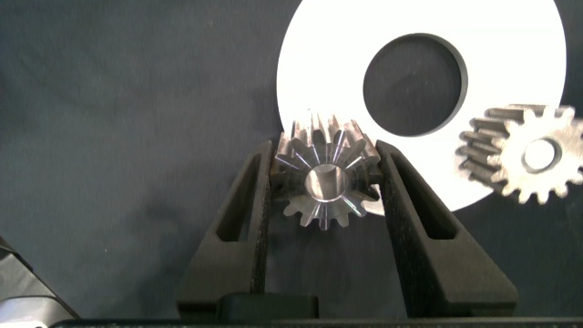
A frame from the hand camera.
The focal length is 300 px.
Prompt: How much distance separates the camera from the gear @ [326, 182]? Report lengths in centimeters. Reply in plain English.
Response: Seen from the camera, the gear @ [326, 182] lies at a depth of 11 centimetres.

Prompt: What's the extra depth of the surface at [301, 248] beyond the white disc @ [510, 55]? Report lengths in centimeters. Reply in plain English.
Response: Behind the white disc @ [510, 55], at a greater camera distance, sits the surface at [301, 248], by 4 centimetres.

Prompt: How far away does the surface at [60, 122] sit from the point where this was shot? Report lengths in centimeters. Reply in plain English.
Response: From where the picture was taken, the surface at [60, 122] is about 17 centimetres away.

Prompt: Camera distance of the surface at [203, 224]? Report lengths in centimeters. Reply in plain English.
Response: The surface at [203, 224] sits 18 centimetres from the camera.

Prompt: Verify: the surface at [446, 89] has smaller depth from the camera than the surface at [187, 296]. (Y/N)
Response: N

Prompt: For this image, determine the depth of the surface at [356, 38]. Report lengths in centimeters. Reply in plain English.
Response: The distance between the lens and the surface at [356, 38] is 14 centimetres.

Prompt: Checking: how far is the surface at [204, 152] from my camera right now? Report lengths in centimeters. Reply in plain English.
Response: The estimated depth of the surface at [204, 152] from the camera is 17 centimetres.

